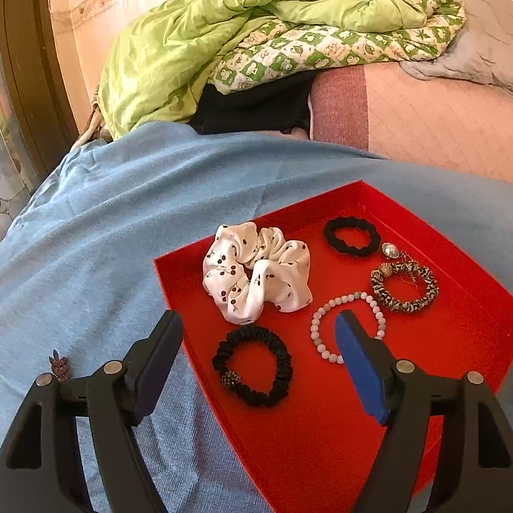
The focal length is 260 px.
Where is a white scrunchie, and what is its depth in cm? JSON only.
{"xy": [290, 294], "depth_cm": 18.6}
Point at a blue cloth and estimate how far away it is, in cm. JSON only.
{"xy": [70, 280], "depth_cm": 22.2}
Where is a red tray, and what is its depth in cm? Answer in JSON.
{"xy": [307, 452], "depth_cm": 11.9}
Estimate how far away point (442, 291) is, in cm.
19.3
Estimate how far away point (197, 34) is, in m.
0.372
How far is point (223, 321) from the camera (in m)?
0.193
